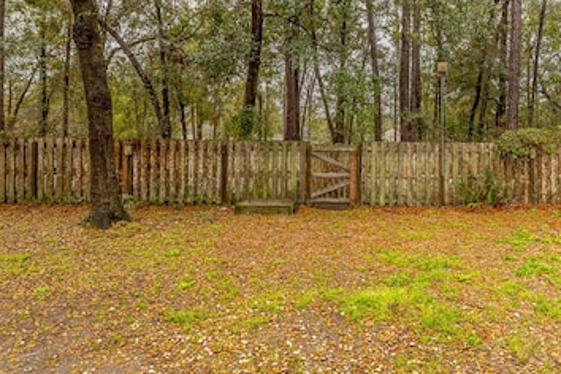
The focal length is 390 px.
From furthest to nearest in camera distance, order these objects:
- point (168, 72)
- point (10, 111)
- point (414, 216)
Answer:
point (10, 111), point (168, 72), point (414, 216)

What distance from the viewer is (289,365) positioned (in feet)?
8.84

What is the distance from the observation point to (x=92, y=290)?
4297 mm

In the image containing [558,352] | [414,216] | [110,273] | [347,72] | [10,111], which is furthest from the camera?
[10,111]

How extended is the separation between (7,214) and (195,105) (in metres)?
9.31

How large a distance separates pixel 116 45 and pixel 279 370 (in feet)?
38.6

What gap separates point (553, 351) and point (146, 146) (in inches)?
318

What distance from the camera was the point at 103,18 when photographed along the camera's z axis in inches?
425

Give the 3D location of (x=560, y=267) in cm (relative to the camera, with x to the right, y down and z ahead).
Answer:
(314, 91, 400)

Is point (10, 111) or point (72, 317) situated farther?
point (10, 111)

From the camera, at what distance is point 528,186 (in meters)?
7.54

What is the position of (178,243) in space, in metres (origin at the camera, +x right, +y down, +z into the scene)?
(-1.30, 0.72, 5.91)

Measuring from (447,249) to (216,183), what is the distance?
5.25 m

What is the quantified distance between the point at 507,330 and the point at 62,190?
28.9 ft

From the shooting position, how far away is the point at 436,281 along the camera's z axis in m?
3.85

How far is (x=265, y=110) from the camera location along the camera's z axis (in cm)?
2010

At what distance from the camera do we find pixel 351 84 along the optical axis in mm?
8291

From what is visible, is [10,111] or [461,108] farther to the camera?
[10,111]

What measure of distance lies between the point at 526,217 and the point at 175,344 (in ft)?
20.8

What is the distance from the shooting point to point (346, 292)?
3.76 metres

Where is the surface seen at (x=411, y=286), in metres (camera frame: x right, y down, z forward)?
(1.29, 0.95, 3.77)

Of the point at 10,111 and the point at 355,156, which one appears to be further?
the point at 10,111

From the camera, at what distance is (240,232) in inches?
253
